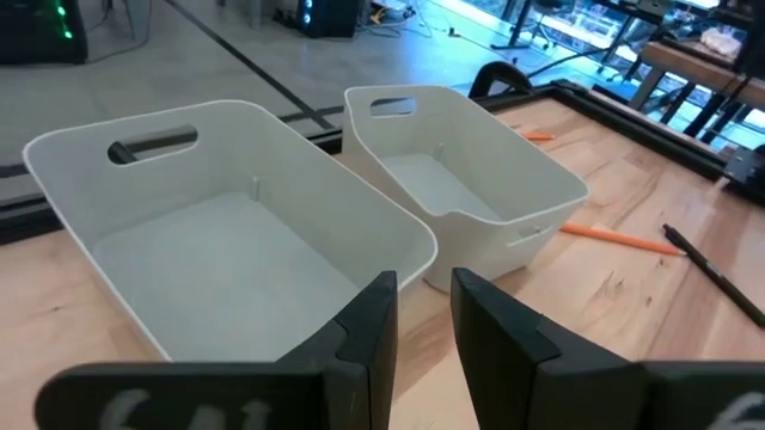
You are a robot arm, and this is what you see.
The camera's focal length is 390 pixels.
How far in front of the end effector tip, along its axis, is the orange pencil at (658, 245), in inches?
11.1 in
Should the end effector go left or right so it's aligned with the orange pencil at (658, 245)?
right
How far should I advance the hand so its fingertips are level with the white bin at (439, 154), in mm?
344 mm
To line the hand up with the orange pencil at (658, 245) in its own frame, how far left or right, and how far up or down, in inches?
11.0 in to the right and 4.4 in down
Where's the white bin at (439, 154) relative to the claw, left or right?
right
